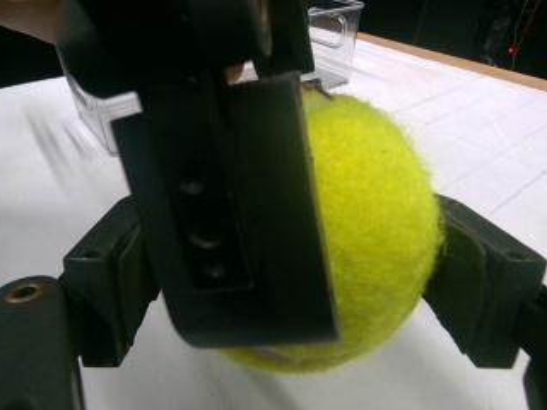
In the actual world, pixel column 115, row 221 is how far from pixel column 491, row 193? 22.9 centimetres
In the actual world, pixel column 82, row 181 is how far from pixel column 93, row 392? 14.5 centimetres
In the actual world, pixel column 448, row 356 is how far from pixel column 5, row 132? 33.8 centimetres
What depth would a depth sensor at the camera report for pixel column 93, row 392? 13.2 centimetres
